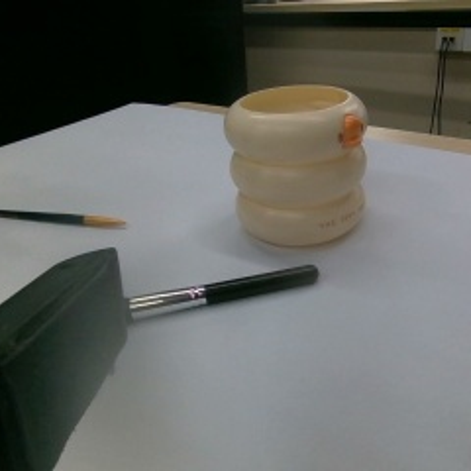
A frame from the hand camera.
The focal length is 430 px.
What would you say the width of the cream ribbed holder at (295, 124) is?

9.6 centimeters, roughly.

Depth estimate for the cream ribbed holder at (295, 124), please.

The depth is 27.2 centimeters.

